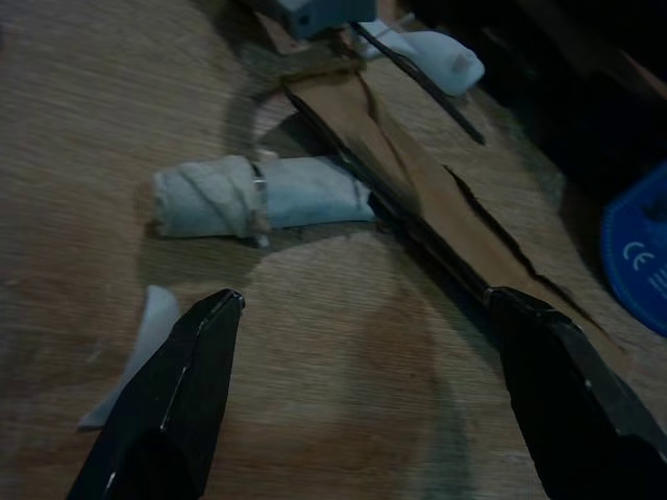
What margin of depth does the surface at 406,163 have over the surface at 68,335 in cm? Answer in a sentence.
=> The distance from the camera to the surface at 406,163 exceeds that to the surface at 68,335 by 4.2 cm.
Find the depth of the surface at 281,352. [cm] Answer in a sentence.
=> The distance between the lens and the surface at 281,352 is 11.3 cm.
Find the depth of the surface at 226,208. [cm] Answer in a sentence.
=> The estimated depth of the surface at 226,208 from the camera is 11.2 cm.
